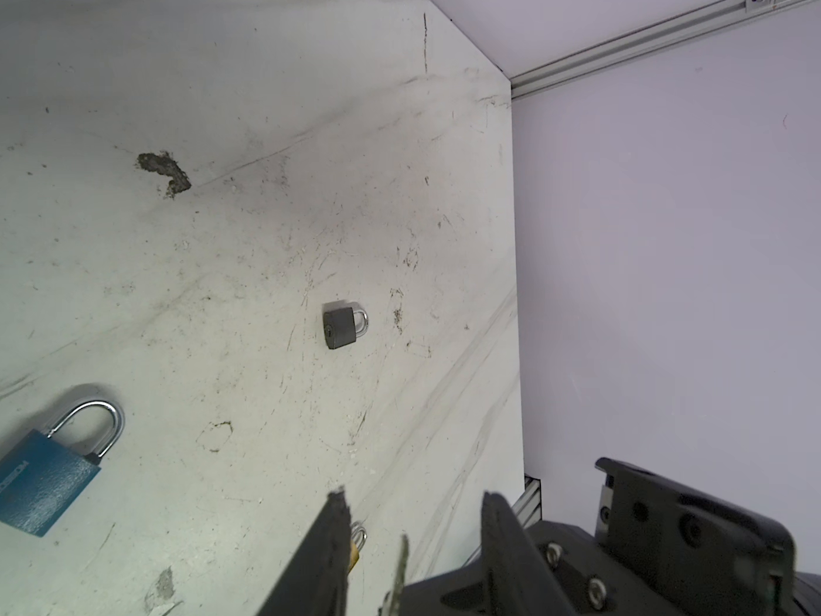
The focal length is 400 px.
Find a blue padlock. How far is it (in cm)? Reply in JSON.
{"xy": [27, 492], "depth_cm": 19.0}
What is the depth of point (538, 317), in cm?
77.7
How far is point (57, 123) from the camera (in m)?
0.214
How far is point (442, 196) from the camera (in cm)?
52.7
